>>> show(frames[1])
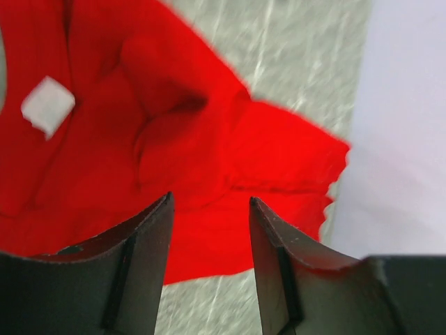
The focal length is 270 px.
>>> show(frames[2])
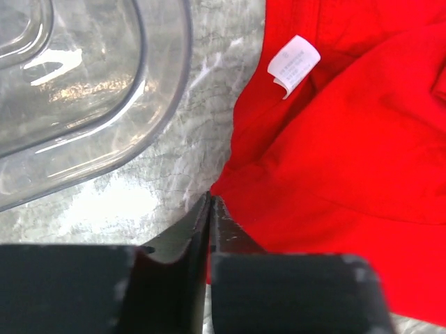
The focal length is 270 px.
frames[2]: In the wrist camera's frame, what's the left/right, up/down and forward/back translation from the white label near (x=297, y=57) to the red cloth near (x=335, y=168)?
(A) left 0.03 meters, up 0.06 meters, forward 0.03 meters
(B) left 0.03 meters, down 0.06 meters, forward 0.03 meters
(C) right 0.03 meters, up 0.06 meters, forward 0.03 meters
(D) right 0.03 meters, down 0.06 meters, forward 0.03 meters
D
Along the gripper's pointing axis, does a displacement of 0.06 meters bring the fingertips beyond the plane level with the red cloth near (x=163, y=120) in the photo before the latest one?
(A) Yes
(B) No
B
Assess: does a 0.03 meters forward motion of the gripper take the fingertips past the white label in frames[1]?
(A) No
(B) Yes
A
